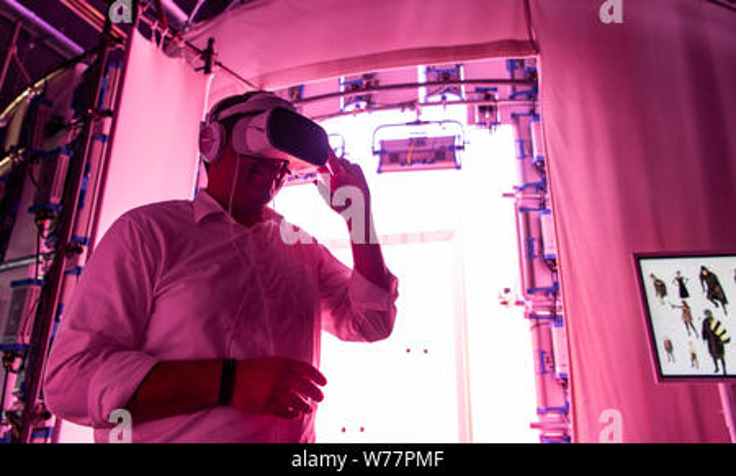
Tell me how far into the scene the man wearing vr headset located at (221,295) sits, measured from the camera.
88.5 centimeters
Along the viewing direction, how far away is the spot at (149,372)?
73.2 centimeters
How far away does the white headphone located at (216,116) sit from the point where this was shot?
106.5 centimeters
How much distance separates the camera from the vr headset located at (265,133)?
91.9 centimeters
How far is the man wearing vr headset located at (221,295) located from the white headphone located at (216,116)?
41.8 centimeters
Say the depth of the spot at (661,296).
129.4 centimeters
